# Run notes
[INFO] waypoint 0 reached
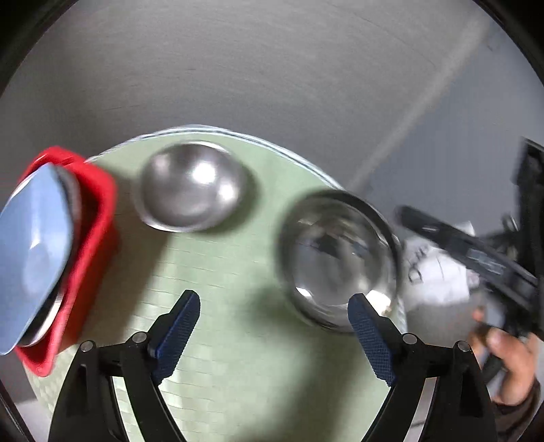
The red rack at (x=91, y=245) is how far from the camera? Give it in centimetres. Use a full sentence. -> The red rack at (x=91, y=245) appears at a camera distance of 13.9 cm.
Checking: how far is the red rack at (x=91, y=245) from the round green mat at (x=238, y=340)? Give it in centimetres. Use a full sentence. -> The Euclidean distance from the red rack at (x=91, y=245) to the round green mat at (x=238, y=340) measures 17.9 cm.
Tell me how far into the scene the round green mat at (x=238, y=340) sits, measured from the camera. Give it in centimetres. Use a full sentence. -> The camera's distance to the round green mat at (x=238, y=340) comes out to 21.3 cm.
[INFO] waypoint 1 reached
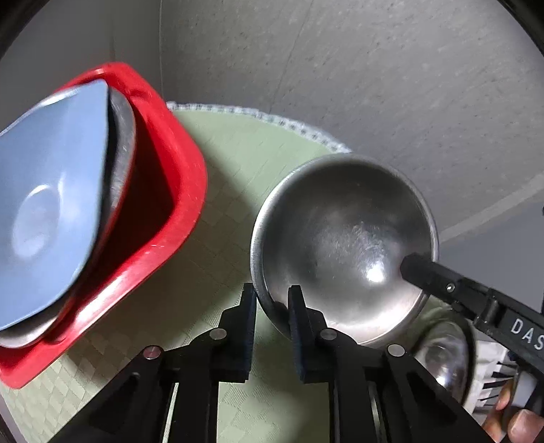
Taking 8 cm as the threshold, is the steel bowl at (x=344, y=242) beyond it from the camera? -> Yes
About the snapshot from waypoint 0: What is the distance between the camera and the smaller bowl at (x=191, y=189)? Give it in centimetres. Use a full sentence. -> From the lens, the smaller bowl at (x=191, y=189) is about 25.9 cm away.
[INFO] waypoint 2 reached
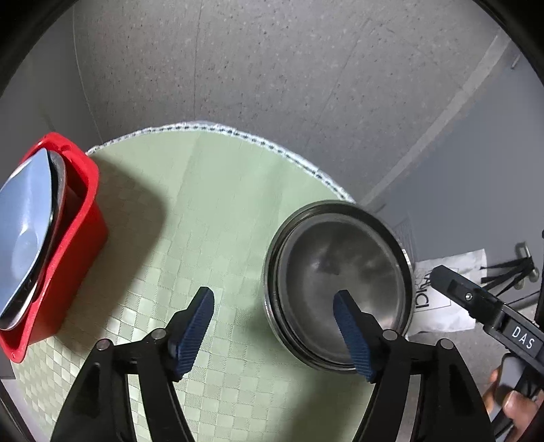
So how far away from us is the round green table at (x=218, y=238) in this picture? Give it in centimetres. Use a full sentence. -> From the viewpoint of this photo, the round green table at (x=218, y=238) is 22.9 cm away.
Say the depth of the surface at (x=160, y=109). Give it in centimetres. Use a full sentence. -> The range from the camera to the surface at (x=160, y=109) is 70.4 cm.
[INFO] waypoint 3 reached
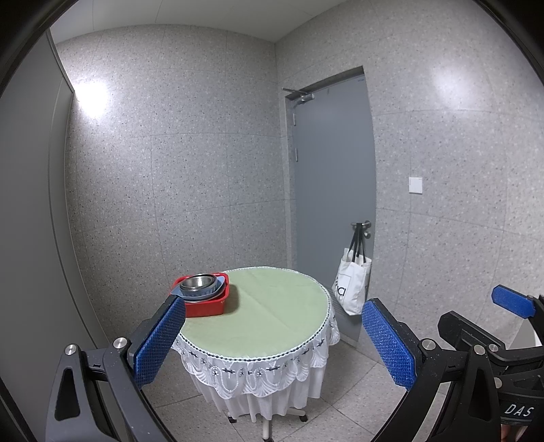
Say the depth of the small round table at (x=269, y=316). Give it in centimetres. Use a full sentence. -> The distance from the camera to the small round table at (x=269, y=316) is 66.8 cm.
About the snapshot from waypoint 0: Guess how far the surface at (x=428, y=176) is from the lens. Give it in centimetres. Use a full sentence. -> The surface at (x=428, y=176) is at a depth of 80.3 cm.
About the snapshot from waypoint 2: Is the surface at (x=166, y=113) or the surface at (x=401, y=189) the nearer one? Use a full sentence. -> The nearer to the camera, of the surface at (x=166, y=113) and the surface at (x=401, y=189), is the surface at (x=166, y=113).
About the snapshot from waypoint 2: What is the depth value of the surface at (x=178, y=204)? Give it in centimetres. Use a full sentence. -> By my estimate, the surface at (x=178, y=204) is 23.3 cm from the camera.
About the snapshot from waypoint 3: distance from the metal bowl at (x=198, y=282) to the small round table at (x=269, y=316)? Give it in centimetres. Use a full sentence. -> Going straight from the metal bowl at (x=198, y=282) to the small round table at (x=269, y=316) covers 30.3 cm.
